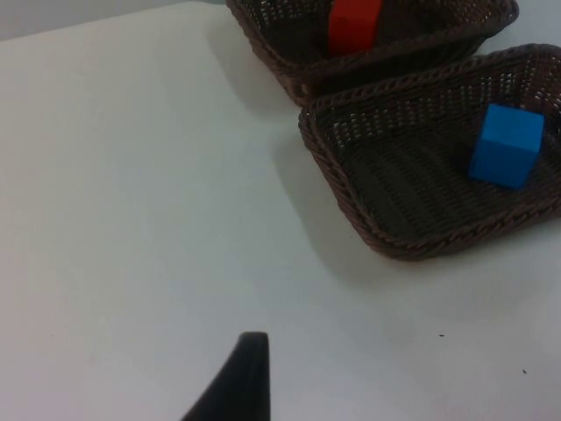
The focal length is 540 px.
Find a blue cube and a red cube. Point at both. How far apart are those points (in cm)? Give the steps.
Blue cube: pixel (506, 146), depth: about 46.6 cm
Red cube: pixel (353, 24), depth: about 57.9 cm
Offset across the image: about 18.7 cm
Depth offset = 57.9 - 46.6 = 11.3 cm
Distance = sqrt(offset across the image^2 + depth offset^2) = sqrt(18.7^2 + 11.3^2) = 21.8 cm
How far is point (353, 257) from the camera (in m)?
0.469
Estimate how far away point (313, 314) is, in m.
0.435
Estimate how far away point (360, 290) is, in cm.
44.8
